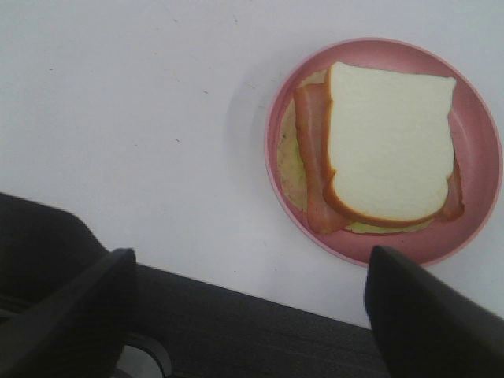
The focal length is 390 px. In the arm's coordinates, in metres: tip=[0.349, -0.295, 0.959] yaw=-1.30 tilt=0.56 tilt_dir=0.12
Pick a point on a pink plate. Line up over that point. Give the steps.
Pink plate: pixel (475, 135)
Spot straight below the gripper: (222, 258)
Error right in the picture ≈ 0.227 m
Error up in the picture ≈ 0.109 m
Picture right, in the arm's axes = (cos(yaw), sin(yaw)) = (cos(-1.30), sin(-1.30)) = (0.267, -0.964)
Picture up, in the arm's axes = (-sin(yaw), cos(yaw)) = (0.964, 0.267)
Move = error right · picture right + error up · picture up = 0.227 · (0.267, -0.964) + 0.109 · (0.964, 0.267) = (0.166, -0.190) m
New position = tip + move = (0.349, -0.295) + (0.166, -0.190) = (0.515, -0.485) m
Distance to move = √(0.166² + (-0.190)²) = 0.252 m
Lined up before moving (within 0.02 m)? 0.252 ≥ 0.02, so no
